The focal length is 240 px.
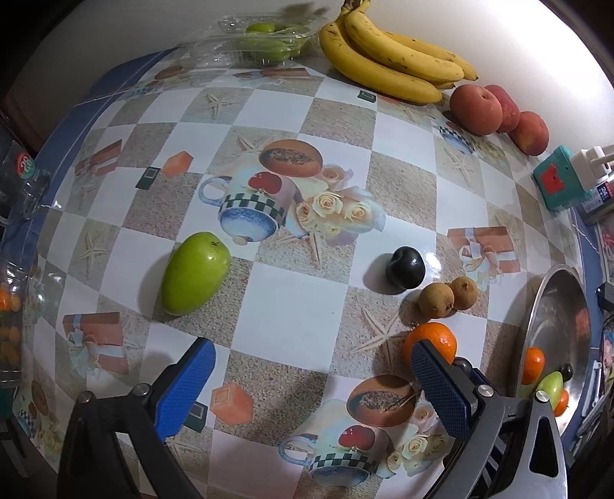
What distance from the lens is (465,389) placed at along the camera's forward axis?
2.58 inches

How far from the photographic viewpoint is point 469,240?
0.176m

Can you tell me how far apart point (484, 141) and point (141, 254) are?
40.8cm

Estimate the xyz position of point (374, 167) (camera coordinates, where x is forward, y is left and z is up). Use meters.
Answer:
(0.184, -0.055, 0.089)

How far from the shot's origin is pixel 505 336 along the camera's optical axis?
159mm

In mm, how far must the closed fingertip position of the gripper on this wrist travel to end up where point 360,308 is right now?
44

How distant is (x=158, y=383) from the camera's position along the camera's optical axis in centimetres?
6.8

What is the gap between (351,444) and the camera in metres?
0.131

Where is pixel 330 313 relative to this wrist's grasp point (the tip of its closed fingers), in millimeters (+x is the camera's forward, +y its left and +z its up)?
(24, -14, 6)

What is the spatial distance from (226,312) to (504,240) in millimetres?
265

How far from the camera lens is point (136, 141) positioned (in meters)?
0.177

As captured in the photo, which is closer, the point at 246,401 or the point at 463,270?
the point at 246,401

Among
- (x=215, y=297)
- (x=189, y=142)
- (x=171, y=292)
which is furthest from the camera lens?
(x=189, y=142)

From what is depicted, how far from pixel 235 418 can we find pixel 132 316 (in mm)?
108

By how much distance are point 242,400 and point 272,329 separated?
54 millimetres

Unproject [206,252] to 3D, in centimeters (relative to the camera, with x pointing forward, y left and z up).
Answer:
(12.7, 6.1, 1.0)

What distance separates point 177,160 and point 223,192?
0.068 m

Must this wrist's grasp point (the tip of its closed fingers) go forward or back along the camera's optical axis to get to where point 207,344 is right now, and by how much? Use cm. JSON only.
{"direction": "back", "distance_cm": 2.8}

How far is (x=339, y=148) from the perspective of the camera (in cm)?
18.5

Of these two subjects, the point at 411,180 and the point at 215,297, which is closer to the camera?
the point at 215,297

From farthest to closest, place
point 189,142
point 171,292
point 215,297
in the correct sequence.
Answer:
point 189,142 → point 215,297 → point 171,292

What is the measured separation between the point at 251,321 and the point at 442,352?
0.125 meters

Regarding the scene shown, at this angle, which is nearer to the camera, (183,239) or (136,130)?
(183,239)

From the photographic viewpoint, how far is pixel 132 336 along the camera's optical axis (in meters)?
0.138

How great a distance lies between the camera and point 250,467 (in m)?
0.121

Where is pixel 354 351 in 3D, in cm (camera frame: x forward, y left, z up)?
(15.0, -2.9, -5.4)

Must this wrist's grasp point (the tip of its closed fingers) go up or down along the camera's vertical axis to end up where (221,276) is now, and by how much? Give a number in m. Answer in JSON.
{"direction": "up", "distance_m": 0.031}
